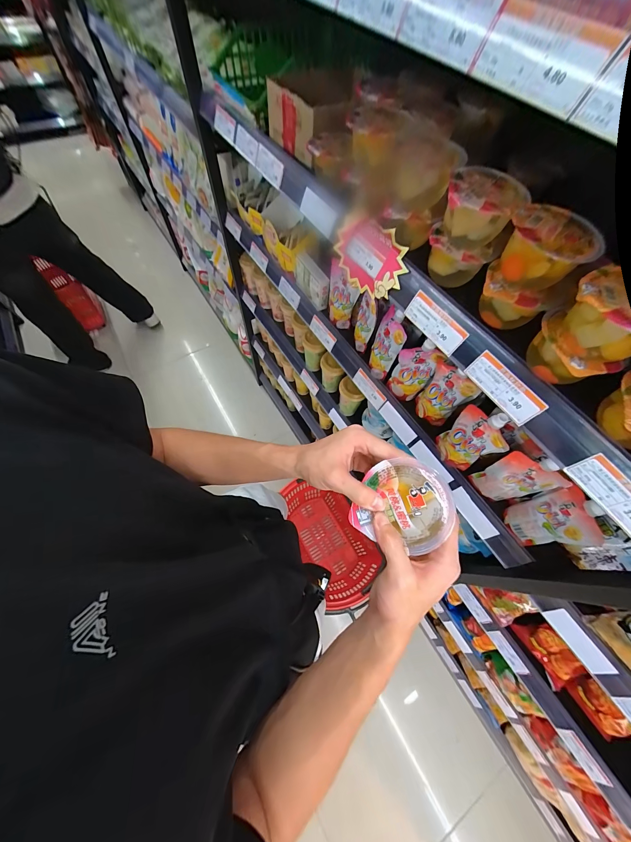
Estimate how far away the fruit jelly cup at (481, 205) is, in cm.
33.1
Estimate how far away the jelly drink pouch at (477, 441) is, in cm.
47.6
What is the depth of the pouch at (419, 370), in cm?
54.0
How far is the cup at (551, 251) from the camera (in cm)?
30.6
